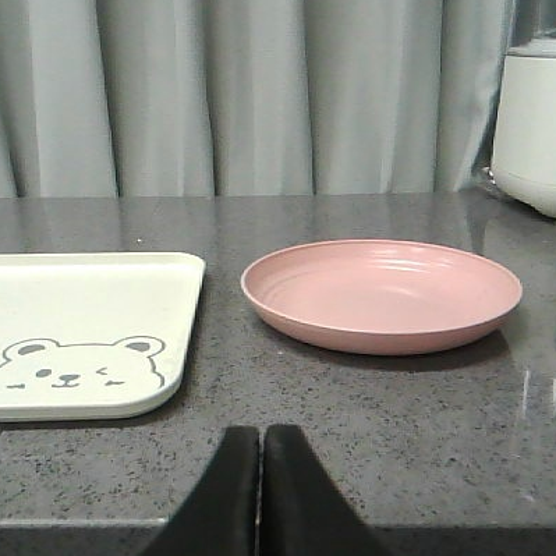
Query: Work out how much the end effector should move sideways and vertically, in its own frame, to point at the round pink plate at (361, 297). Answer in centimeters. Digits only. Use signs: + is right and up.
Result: [7.9, -11.1]
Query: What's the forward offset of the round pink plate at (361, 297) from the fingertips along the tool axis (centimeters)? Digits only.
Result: 38.9
